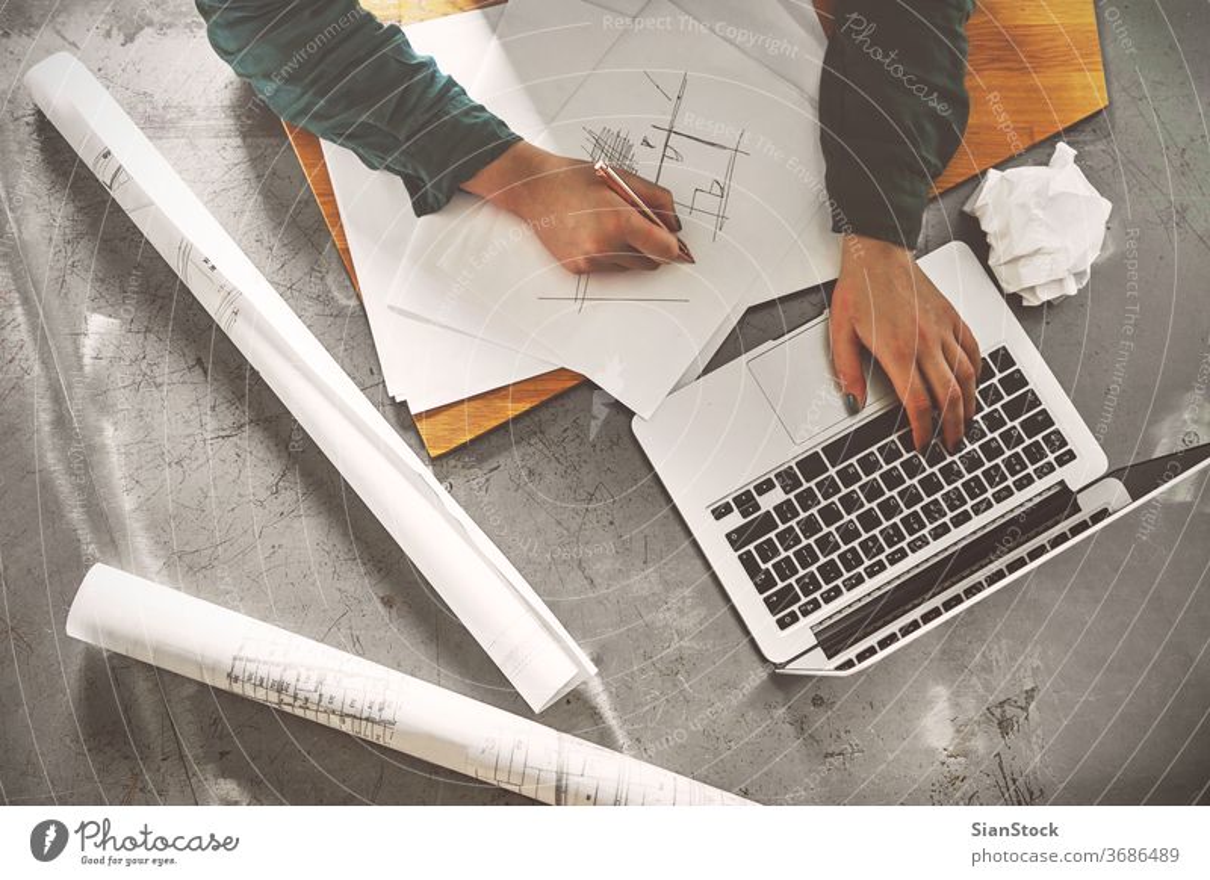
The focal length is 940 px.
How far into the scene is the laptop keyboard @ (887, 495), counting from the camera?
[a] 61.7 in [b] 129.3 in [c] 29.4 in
[c]
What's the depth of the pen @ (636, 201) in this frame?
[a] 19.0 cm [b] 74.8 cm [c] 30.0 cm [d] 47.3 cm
[b]
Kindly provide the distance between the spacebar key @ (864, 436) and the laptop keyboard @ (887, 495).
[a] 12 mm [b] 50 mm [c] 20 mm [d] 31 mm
[b]
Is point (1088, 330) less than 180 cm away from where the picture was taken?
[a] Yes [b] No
[a]
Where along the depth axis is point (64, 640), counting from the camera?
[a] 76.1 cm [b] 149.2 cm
[a]
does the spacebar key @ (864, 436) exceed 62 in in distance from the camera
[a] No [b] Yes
[a]
